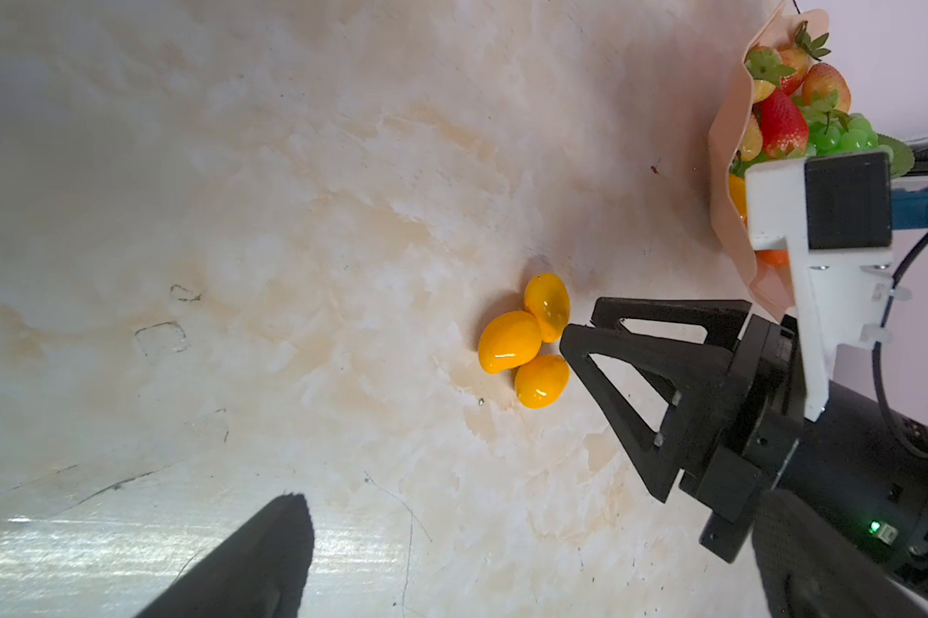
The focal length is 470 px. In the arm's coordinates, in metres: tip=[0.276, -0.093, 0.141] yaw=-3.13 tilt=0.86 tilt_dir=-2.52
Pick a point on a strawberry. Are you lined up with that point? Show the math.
Strawberry: pixel (782, 117)
Going straight down, the gripper lands at: (303, 388)
Error right in the image ≈ 0.340 m
Error up in the image ≈ 0.147 m
Image right, in the arm's axes = (cos(yaw), sin(yaw)) = (cos(-3.13), sin(-3.13)) = (-1.000, -0.012)
Image up, in the arm's axes = (-sin(yaw), cos(yaw)) = (0.012, -1.000)
Move = error right * image right + error up * image up = 0.340 * (-1.000, -0.012) + 0.147 * (0.012, -1.000) = (-0.338, -0.151) m
New position = tip + move = (0.276, -0.093) + (-0.338, -0.151) = (-0.062, -0.244) m
Length of the move = sqrt((-0.338)^2 + (-0.151)^2) = 0.370 m
Lined up (within 0.02 m)? 0.370 >= 0.02, so no
